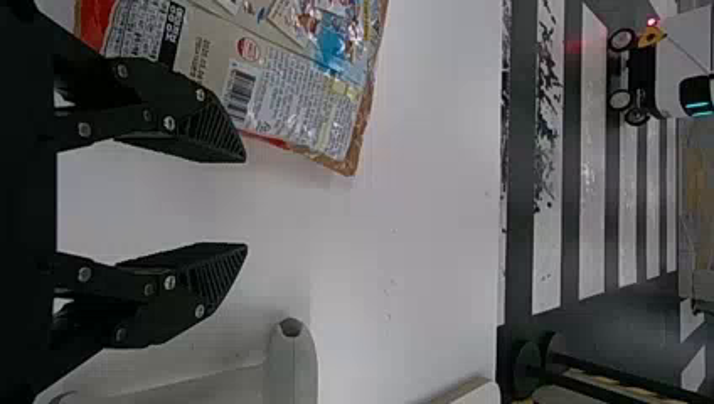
the barcode @ 239,93 z distance from camera: 9.5in
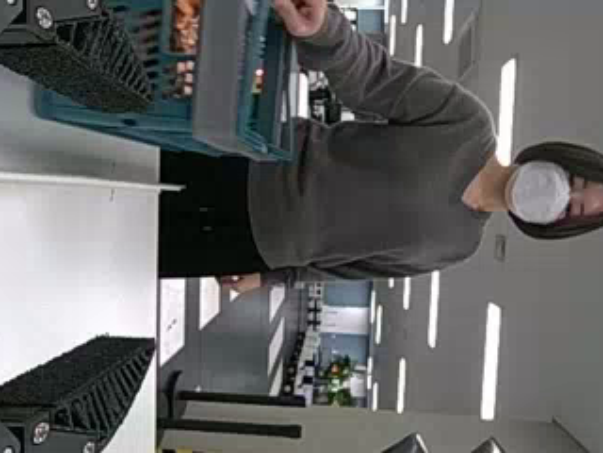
the spot at 594,93 z distance from camera: 104.1in
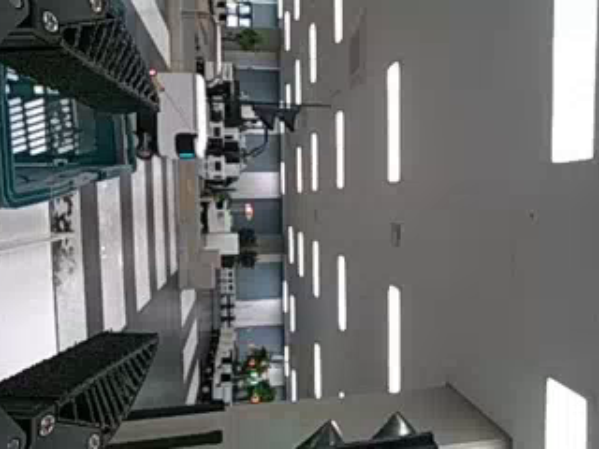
the lit ceiling @ 489,232 z distance from camera: 107.1in
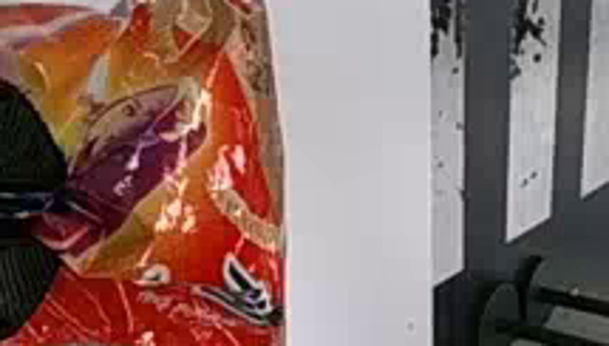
the spot at 457,185 z distance from camera: 81.6in
